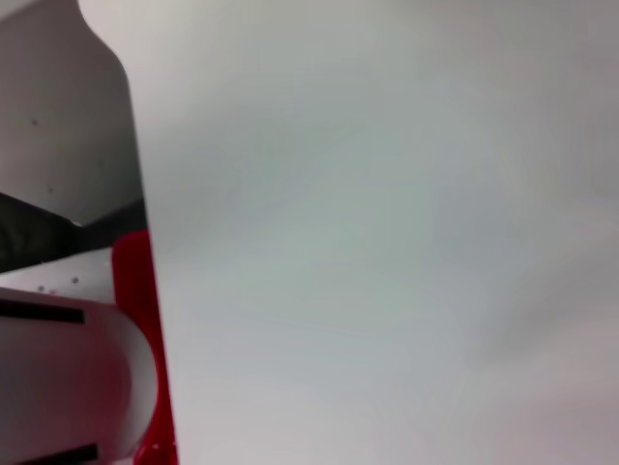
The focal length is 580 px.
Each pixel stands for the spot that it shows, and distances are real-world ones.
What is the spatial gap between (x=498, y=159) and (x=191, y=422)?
19.2cm

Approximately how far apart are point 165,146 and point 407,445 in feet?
0.632

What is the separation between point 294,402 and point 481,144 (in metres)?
0.150

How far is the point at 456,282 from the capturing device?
0.883 feet

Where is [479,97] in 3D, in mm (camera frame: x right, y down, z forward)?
(79, -66, 282)

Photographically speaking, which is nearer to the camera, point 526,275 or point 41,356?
point 526,275

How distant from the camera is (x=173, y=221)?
30.5 centimetres

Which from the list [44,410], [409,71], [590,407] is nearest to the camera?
[590,407]

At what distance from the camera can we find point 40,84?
777 millimetres

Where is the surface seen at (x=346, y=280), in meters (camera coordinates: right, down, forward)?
(0.015, 0.022, 0.280)

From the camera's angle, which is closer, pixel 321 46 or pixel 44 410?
pixel 321 46

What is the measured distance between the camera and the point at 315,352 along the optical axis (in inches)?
10.88

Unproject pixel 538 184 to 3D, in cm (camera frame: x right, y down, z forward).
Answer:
(10.2, -2.3, 27.0)

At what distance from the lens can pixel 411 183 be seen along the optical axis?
282mm

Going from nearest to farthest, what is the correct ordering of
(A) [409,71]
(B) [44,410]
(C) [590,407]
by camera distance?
(C) [590,407]
(A) [409,71]
(B) [44,410]

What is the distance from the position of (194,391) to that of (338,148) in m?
0.138

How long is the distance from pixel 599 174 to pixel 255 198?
6.35 inches

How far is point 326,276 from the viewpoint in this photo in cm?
28.2

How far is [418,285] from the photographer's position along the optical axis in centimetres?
27.2

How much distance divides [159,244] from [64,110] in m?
0.648

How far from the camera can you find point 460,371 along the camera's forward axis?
262 millimetres

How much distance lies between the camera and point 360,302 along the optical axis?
277 mm

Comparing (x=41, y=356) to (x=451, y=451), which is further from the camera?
(x=41, y=356)
